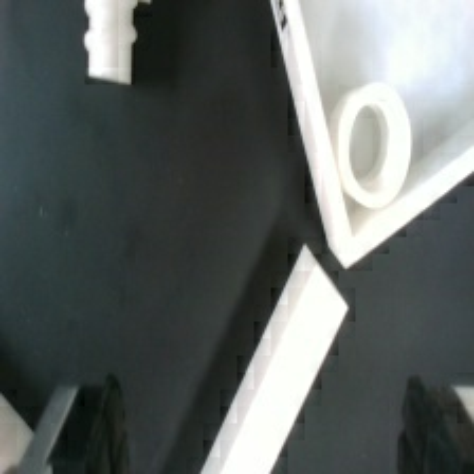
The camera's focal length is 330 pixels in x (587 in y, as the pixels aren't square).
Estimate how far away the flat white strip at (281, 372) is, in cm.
18.1
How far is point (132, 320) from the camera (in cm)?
19.4
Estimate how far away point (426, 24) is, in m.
0.177
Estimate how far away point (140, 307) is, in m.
0.193
